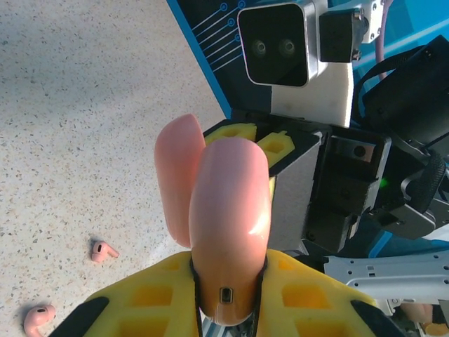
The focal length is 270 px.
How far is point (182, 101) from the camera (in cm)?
52.2
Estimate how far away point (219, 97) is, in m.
0.68
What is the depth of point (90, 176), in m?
0.32
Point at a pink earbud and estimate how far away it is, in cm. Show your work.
Position in the image: (39, 315)
Edges: (27, 313), (43, 323)
Size in pixels = √((43 − 27)² + (323 − 313)²) = 19 px
True size ≈ 1.5 cm
Distance = focal length × true size ÷ size in pixels = 270 × 1.5 ÷ 19 = 21.3 cm
